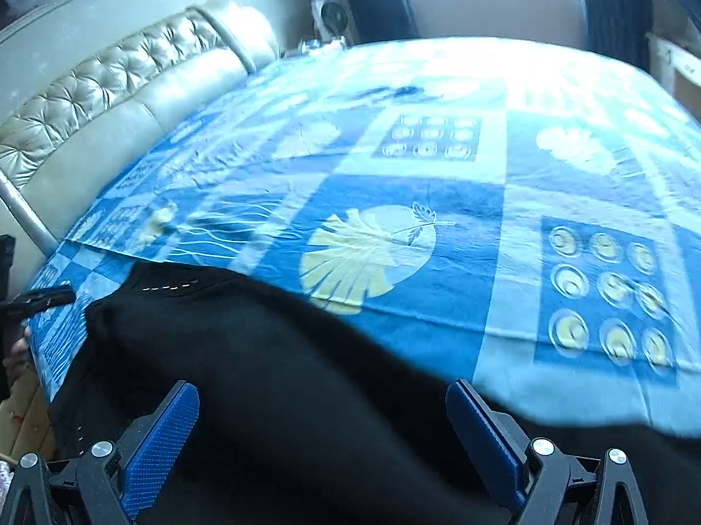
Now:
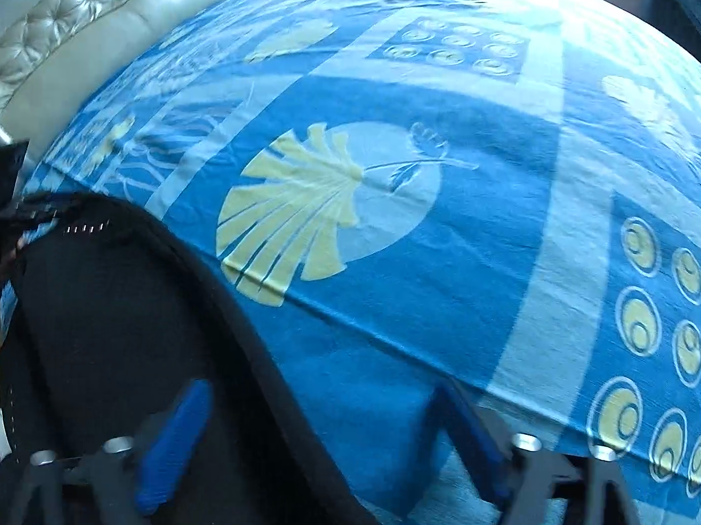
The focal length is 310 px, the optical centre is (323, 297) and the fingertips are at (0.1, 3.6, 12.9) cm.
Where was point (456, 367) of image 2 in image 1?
[465, 324]
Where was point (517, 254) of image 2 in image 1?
[485, 264]
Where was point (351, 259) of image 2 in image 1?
[395, 282]
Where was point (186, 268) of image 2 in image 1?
[289, 301]
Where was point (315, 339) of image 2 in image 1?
[386, 325]
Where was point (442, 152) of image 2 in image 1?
[434, 218]
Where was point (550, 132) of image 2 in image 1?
[499, 190]
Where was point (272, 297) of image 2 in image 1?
[352, 309]
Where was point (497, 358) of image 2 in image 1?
[486, 315]
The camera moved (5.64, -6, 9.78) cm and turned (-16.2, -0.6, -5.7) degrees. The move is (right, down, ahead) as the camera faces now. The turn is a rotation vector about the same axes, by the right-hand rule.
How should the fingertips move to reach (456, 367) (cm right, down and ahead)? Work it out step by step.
Same point in image 1: (465, 324)
Lens distortion: small
Corrected for the turn = (465, 324) rotated by (16.2, 0.6, 5.7) degrees = (471, 250)
Disparity in y = 250 - 367 = -117 px
Pixels from centre = 250 - 297 = -47 px
Depth = (focal length * move down - pixels from centre * move ahead) / disparity = (310 * (-6) - (-47) * 9.78) / (-117) = (-1860 - (-459.66)) / (-117) = -1400.34 / (-117) = 12.0 cm
Right of the camera ~ 5.6 cm
Down from the camera ~ 2.9 cm
From the fingertips = (right, down, depth) - fingertips = (5.6, 2.9, 12.0) - (0.1, 3.6, 12.9) = (5.5, -0.7, -0.9) cm
If I closed now, would that point be between the fingertips? no
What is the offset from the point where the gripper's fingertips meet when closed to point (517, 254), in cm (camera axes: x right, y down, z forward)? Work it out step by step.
Same point in image 1: (485, 264)
Lens distortion: large, but it mostly cancels out here
Corrected for the turn = (485, 264) rotated by (16.2, 0.6, 5.7) degrees = (507, 188)
Disparity in y = 188 - 254 = -66 px
Pixels from centre = 188 - 297 = -109 px
Depth = (focal length * move down - pixels from centre * move ahead) / disparity = (310 * (-6) - (-109) * 9.78) / (-66) = (-1860 - (-1066.02)) / (-66) = -793.98 / (-66) = 12.0 cm
Right of the camera ~ 8.9 cm
Down from the camera ~ -2.0 cm
From the fingertips = (right, down, depth) - fingertips = (8.9, -2.0, 12.0) - (0.1, 3.6, 12.9) = (8.8, -5.6, -0.9) cm
If I closed now, would that point be between the fingertips? no
